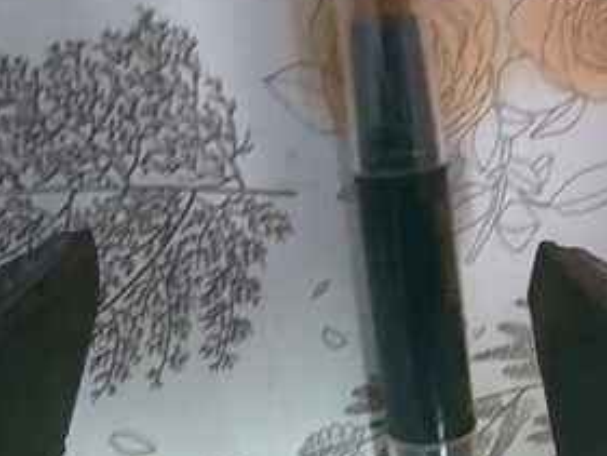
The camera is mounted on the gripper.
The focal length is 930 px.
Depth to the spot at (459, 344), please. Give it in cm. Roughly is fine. 16 cm
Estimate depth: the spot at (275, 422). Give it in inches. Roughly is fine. 7 in
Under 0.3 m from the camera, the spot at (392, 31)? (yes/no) yes
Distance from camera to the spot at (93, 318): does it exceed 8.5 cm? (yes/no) yes
